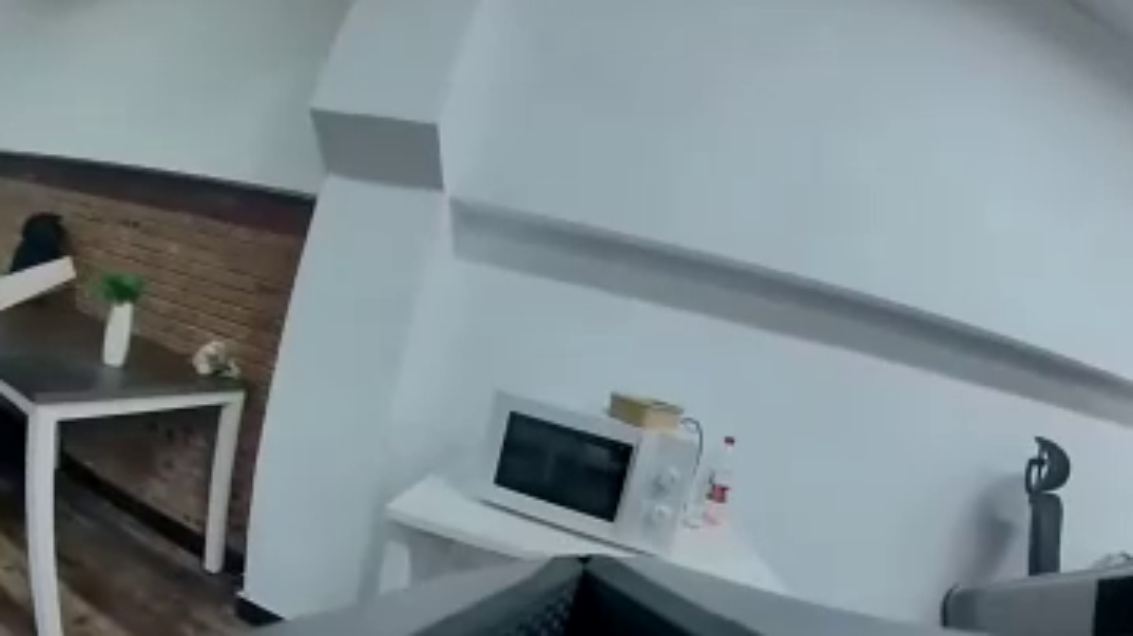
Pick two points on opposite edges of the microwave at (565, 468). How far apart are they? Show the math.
Actual span ≈ 43.4 cm
Edges: (482, 447), (688, 499)
Span in pixels = √((688 - 482)² + (499 - 447)²) = 212 px
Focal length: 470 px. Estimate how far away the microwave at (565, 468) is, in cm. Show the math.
Depth = focal length · actual span / span in pixels = 470 · 43.4 / 212 = 96.2 cm
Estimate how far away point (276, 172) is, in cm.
141.5
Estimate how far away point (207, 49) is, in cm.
147.0
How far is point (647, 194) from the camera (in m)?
1.30
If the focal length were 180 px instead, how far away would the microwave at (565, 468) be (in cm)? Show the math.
Depth = focal length · actual span / span in pixels = 180 · 43.4 / 212 = 36.8 cm
